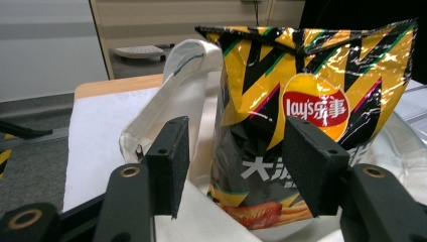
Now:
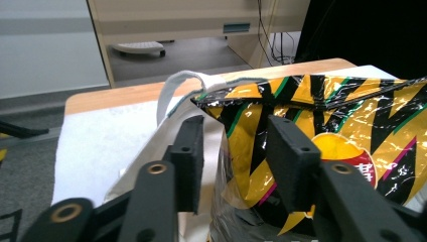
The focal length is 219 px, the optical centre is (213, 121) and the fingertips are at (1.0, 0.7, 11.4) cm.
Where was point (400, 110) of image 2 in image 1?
[367, 56]
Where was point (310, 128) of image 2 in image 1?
[291, 71]
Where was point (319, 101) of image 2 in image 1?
[300, 48]
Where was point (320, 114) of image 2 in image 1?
[301, 59]
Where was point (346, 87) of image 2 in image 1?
[322, 37]
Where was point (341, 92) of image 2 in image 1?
[318, 41]
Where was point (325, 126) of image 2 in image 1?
[305, 68]
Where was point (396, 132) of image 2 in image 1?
[365, 74]
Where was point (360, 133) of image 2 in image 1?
[335, 75]
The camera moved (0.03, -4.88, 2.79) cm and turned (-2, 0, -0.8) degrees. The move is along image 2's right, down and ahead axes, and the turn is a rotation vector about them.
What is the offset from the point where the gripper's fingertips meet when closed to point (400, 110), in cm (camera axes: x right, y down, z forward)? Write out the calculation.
In image 1: (367, 56)
Lens distortion: small
Corrected for the turn = (367, 56) rotated by (2, 0, 0.8) degrees = (370, 50)
Parallax in y = 50 - 110 = -60 px
Pixels from centre = 50 - 121 = -71 px
Depth = (focal length × move down - pixels from centre × move ahead) / parallax = (219 × (-4.88) - (-71) × 2.79) / (-60) = (-1068.72 - (-198.09)) / (-60) = -870.63 / (-60) = 14.5 cm
Right of the camera = (x - centre x) × depth / focal length = (400 - 213) × 14.5 / 219 = 12.4 cm
Down from the camera = (y - centre y) × depth / focal length = (110 - 121) × 14.5 / 219 = -0.7 cm
From the fingertips = (right, down, depth) - fingertips = (12.4, -0.7, 14.5) - (1.0, 0.7, 11.4) = (11.4, -1.4, 3.1) cm
Would closing now pinch that exact spot? no
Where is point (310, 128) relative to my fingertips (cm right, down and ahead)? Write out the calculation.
In image 1: (291, 71)
Lens distortion: small
Corrected for the turn = (291, 71) rotated by (2, 0, 0.8) degrees = (292, 64)
Parallax in y = 64 - 128 = -64 px
Pixels from centre = 64 - 121 = -57 px
Depth = (focal length × move down - pixels from centre × move ahead) / parallax = (219 × (-4.88) - (-57) × 2.79) / (-64) = (-1068.72 - (-159.03)) / (-64) = -909.69 / (-64) = 14.2 cm
Right of the camera = (x - centre x) × depth / focal length = (310 - 213) × 14.2 / 219 = 6.3 cm
Down from the camera = (y - centre y) × depth / focal length = (128 - 121) × 14.2 / 219 = 0.5 cm
From the fingertips = (right, down, depth) - fingertips = (6.3, 0.5, 14.2) - (1.0, 0.7, 11.4) = (5.3, -0.2, 2.8) cm
Would closing now pinch that exact spot? no
